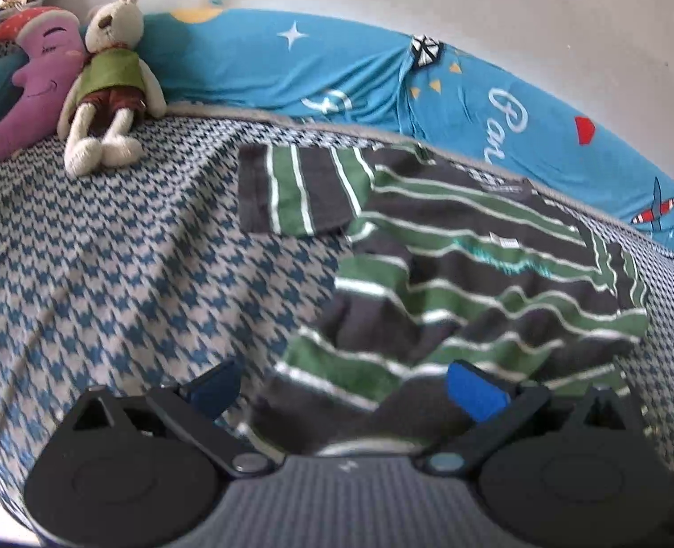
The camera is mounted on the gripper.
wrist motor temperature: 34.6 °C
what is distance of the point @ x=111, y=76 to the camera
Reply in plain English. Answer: I'd say 31 cm.
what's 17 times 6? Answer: 102
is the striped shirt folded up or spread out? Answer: spread out, a bit wrinkled
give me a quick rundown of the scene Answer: A green and dark striped shirt is lying on a houndstooth-patterned bed cover, with the gripper in the foreground. Plush toys sit in the top left corner, and blue printed fabric runs along the back by a plain wall.
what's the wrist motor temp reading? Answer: The wrist motor is at 34.6 °C.
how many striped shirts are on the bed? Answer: just one
